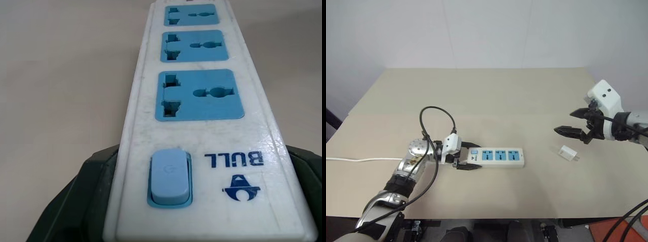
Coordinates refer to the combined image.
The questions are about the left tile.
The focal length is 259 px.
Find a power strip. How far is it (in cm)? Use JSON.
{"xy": [203, 127], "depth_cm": 8.8}
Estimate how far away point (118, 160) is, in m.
0.08
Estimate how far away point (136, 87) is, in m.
0.11
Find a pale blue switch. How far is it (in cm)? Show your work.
Position in the image: (170, 178)
Edges: (150, 176), (188, 176)
Apparent size = 188 − 150 = 38 px
Physical size ≈ 1.0 cm
Depth = focal length × physical size ÷ apparent size = 259 × 1.0 ÷ 38 = 6.8 cm
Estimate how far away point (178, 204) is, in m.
0.07
